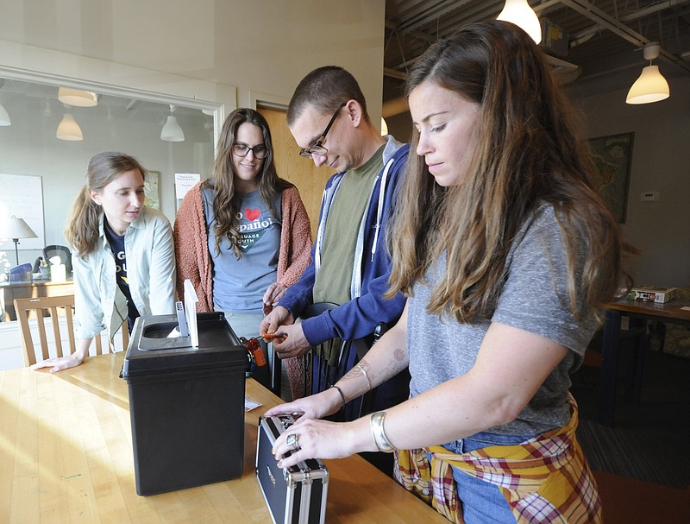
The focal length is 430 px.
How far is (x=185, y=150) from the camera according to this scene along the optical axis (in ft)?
10.4

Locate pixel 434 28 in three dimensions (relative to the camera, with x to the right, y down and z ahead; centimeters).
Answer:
(96, -251, 464)

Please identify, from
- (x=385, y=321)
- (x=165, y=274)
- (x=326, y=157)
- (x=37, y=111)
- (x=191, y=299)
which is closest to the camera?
(x=191, y=299)

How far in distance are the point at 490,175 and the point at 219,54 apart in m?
2.91

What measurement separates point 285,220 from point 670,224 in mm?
5297

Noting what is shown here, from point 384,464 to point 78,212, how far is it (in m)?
1.55

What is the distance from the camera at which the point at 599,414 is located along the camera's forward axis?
3.00 meters

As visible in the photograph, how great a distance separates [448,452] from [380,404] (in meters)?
0.45

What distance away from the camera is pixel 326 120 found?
1.36 m

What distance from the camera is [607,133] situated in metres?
5.61

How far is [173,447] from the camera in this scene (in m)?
0.76

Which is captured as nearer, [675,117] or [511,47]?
[511,47]

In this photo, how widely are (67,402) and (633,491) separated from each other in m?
1.69

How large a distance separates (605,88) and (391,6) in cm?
324

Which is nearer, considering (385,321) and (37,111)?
(385,321)

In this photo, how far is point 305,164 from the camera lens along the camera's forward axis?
3.61 metres

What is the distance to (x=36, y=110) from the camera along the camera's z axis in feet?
8.64

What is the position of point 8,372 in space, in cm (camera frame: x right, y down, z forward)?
(-105, 35, 135)

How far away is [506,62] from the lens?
0.65m

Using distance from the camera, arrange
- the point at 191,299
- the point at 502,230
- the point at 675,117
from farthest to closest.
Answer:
the point at 675,117, the point at 191,299, the point at 502,230

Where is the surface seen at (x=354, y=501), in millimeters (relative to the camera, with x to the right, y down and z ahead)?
(18, 427, 771)

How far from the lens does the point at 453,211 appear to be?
2.36ft
